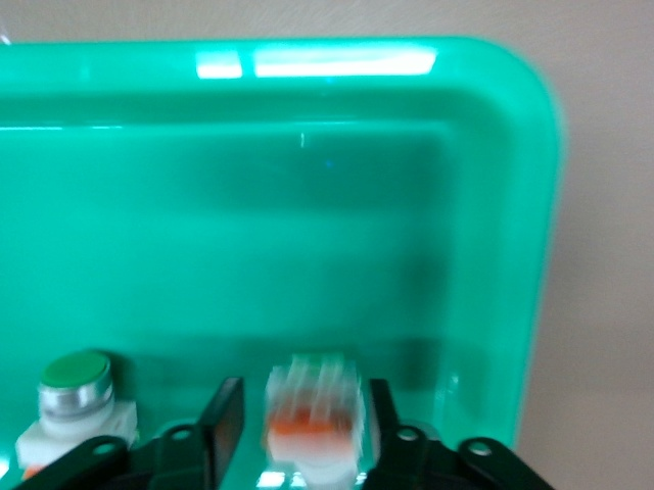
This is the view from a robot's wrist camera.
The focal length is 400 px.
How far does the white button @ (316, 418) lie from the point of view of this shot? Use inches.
Roughly 5.2 inches from the viewpoint.

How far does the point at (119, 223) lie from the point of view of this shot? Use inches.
Roughly 6.6 inches from the viewpoint.

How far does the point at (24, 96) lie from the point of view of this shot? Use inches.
Roughly 5.3 inches from the viewpoint.

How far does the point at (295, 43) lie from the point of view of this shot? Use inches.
Roughly 4.8 inches from the viewpoint.

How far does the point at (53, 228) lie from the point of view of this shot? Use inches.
Roughly 6.6 inches from the viewpoint.

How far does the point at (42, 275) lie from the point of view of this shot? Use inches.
Roughly 6.9 inches from the viewpoint.

